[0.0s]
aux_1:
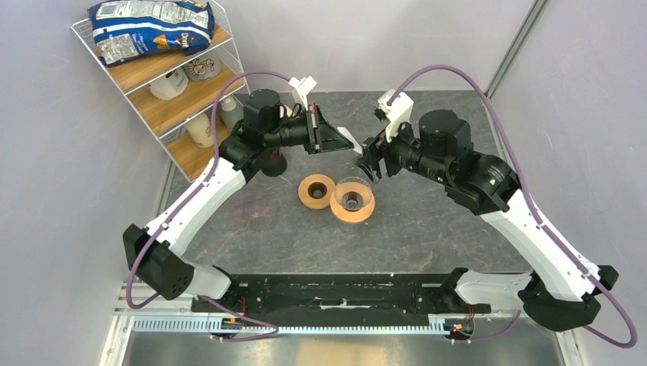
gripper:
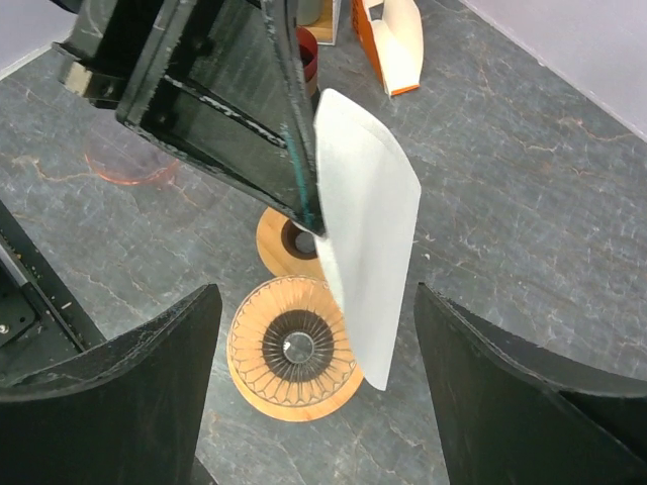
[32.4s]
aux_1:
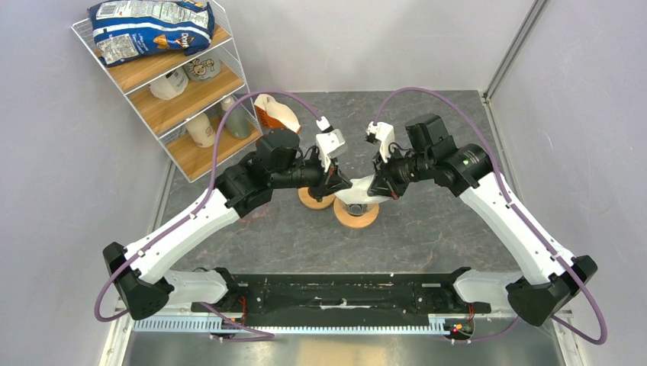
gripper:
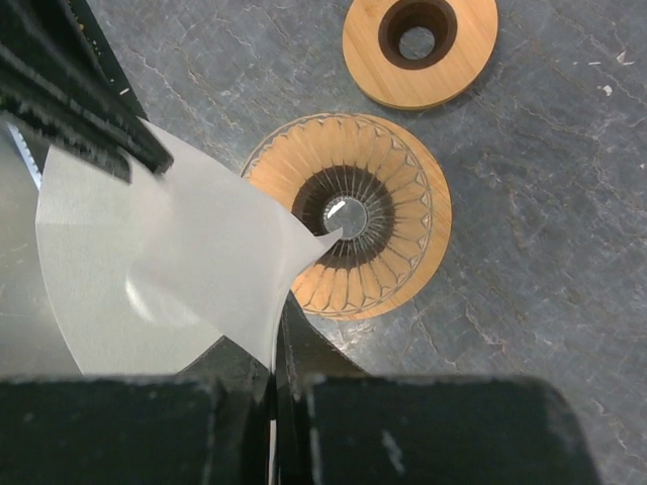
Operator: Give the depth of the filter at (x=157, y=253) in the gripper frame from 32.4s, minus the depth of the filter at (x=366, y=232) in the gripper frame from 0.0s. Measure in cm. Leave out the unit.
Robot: -4.7
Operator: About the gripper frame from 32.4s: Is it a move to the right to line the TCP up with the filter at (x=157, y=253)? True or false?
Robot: False.
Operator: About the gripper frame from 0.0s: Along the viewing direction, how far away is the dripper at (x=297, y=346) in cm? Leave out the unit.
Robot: 37.8
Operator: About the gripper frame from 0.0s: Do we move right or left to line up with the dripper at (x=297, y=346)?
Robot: left
